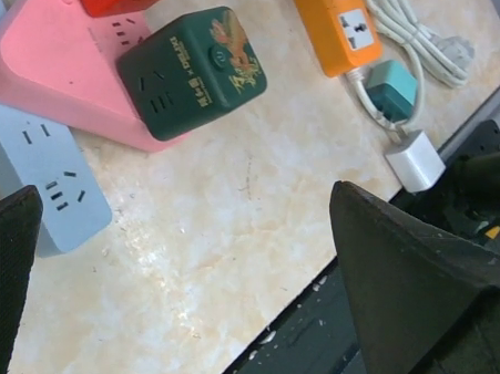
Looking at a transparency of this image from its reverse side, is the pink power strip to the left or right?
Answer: right
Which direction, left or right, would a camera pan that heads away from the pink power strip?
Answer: right
